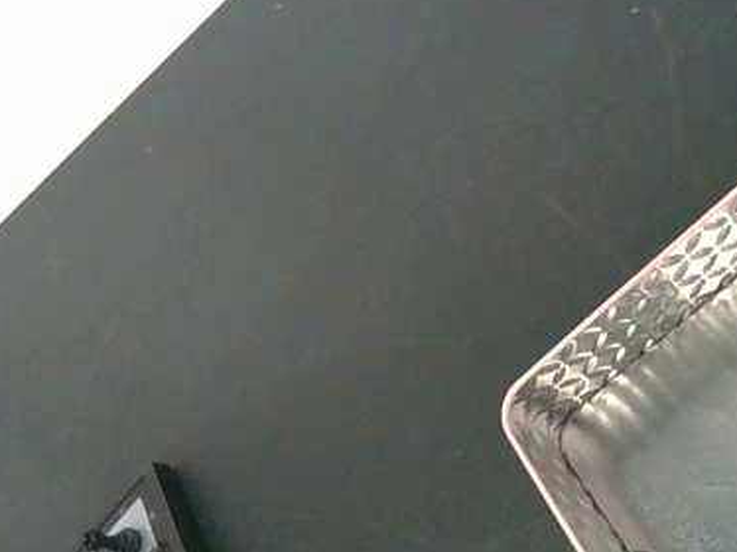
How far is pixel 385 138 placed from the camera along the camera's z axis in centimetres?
41.2

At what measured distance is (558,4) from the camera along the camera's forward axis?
1.216 ft

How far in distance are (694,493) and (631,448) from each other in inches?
1.04

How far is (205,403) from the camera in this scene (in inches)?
16.81

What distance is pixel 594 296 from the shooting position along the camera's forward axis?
0.30 meters

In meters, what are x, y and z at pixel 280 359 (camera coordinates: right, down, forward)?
(-0.046, 0.044, 0.401)

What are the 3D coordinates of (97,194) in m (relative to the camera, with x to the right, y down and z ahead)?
(-0.207, -0.062, 0.597)

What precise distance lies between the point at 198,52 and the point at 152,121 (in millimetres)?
60

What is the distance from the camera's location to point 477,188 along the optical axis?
1.180 feet

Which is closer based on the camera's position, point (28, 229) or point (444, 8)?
point (444, 8)

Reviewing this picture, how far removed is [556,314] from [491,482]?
0.07 metres

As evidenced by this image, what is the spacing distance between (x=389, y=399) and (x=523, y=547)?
0.09 m

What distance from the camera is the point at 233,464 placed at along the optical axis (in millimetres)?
396

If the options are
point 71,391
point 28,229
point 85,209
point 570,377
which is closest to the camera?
point 570,377

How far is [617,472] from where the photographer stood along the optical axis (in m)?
0.27

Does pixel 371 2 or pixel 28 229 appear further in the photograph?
pixel 28 229

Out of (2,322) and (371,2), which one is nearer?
(371,2)

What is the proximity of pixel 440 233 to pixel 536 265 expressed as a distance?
5.6 cm

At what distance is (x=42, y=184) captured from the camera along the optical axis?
2.200 feet

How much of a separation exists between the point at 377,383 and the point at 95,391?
0.23 m

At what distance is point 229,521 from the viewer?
0.38m

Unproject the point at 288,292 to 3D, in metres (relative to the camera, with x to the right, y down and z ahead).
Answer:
(-0.043, 0.010, 0.416)

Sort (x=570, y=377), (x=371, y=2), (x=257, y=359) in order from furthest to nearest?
1. (x=371, y=2)
2. (x=257, y=359)
3. (x=570, y=377)
